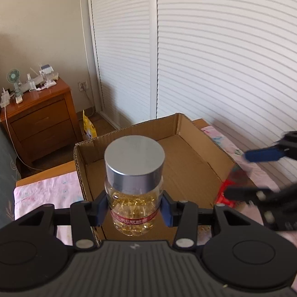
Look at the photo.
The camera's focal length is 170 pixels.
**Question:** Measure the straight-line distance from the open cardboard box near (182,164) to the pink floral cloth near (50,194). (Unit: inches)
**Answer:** 11.4in

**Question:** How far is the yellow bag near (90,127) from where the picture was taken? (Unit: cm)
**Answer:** 94.2cm

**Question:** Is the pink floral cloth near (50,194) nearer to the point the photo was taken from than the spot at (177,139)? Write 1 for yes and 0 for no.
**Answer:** 1

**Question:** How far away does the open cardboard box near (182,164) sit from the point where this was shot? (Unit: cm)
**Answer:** 35.3cm

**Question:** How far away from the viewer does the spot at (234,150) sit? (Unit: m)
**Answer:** 0.404m

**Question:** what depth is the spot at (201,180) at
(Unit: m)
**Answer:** 0.319m

